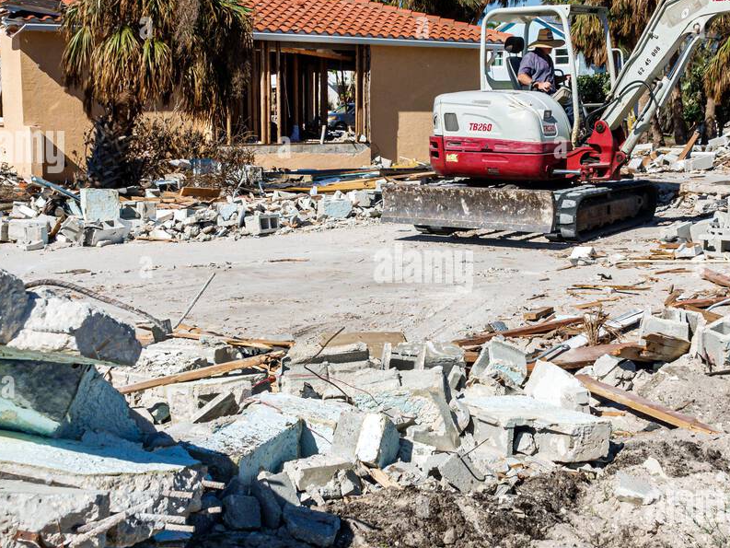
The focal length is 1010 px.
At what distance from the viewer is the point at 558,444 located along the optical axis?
6169 millimetres

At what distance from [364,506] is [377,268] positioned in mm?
7296

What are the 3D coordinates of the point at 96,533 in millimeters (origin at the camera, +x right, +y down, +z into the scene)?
(-976, 945, 3720)

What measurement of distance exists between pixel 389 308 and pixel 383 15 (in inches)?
764

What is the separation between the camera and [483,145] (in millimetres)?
14175

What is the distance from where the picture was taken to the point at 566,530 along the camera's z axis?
5.32 m

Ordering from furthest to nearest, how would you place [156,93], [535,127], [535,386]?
1. [156,93]
2. [535,127]
3. [535,386]

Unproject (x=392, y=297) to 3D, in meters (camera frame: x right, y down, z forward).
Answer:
(0.30, 0.25, 10.84)

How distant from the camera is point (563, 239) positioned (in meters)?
14.4

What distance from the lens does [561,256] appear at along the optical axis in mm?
13265

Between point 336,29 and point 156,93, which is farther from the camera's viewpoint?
point 336,29

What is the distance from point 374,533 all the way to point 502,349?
2618mm

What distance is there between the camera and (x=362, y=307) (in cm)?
1037

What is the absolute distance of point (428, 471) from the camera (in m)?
5.88

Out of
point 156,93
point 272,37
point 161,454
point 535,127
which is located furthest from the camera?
point 272,37

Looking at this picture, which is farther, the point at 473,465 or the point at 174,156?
the point at 174,156

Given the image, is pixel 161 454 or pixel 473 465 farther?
pixel 473 465

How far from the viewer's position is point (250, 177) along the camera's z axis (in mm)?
20310

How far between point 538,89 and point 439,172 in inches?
73.6

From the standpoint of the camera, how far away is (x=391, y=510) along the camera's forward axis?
18.0 feet

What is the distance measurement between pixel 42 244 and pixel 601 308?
8.67 meters

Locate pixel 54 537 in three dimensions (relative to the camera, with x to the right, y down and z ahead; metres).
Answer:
(-1.11, 0.94, 3.66)

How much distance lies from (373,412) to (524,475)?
1.02 m
